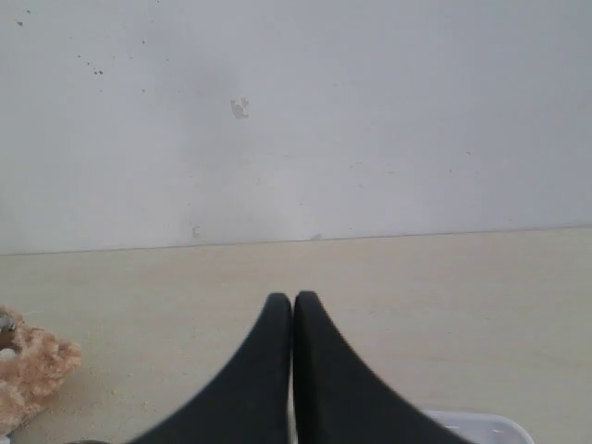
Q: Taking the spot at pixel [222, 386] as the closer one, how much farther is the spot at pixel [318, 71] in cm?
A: 53.1
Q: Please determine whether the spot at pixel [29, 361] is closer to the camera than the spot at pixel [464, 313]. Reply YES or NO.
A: YES
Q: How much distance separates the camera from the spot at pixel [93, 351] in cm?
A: 59.8
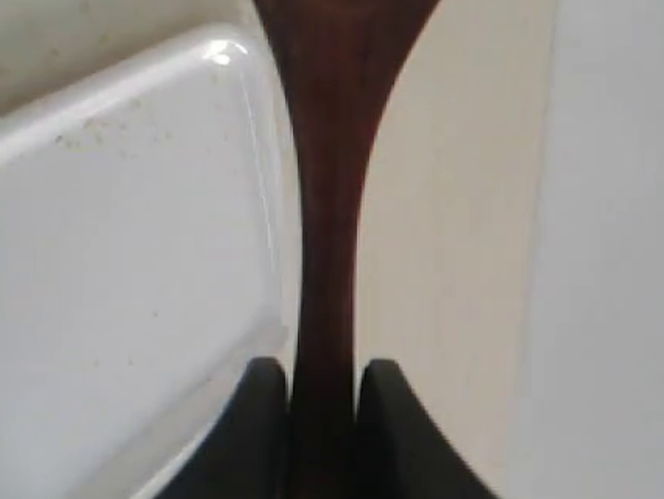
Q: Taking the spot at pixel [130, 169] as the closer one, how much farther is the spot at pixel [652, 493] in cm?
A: 46.1
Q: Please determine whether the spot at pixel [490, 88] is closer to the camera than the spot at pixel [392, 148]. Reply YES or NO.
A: NO
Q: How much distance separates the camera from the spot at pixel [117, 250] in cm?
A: 30.3
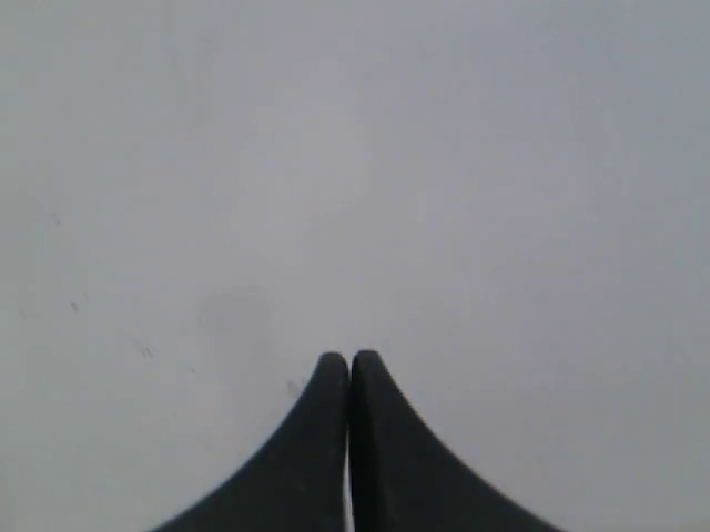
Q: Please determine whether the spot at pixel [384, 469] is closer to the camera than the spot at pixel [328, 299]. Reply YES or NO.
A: YES
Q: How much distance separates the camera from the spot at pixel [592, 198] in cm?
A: 31.2
